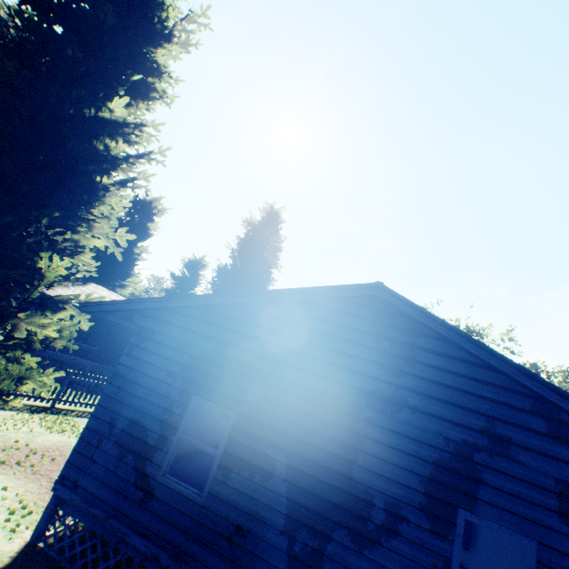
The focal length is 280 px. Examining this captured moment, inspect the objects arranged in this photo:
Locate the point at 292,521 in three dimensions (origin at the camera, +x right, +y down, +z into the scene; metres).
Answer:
(0.14, 4.00, 4.80)

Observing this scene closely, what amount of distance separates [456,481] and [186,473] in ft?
24.5

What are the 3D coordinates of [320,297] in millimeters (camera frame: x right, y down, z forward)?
(723, 259, 5711)

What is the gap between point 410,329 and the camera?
565 centimetres

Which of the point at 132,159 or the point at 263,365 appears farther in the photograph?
the point at 132,159

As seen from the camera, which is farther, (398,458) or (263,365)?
(263,365)

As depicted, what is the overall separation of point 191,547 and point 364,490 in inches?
124

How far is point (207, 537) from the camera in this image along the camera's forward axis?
16.2 ft

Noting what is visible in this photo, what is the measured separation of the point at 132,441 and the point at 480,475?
21.0ft

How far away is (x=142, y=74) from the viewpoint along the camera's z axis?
892 centimetres

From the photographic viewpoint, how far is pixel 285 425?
212 inches

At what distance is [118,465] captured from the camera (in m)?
5.68

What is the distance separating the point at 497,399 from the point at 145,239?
1513 inches

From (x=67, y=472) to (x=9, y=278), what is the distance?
478 cm

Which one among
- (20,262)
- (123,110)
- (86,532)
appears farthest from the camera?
(123,110)

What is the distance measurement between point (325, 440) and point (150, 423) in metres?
3.59

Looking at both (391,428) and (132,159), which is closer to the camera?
(391,428)

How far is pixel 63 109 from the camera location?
725 cm

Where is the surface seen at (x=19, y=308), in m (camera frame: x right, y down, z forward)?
(-6.50, 0.58, 6.97)

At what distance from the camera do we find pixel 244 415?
560 centimetres

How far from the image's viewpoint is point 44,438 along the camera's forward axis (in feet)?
31.5

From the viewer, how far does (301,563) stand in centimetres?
457

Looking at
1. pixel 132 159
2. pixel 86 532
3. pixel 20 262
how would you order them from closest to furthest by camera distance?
pixel 86 532 < pixel 20 262 < pixel 132 159
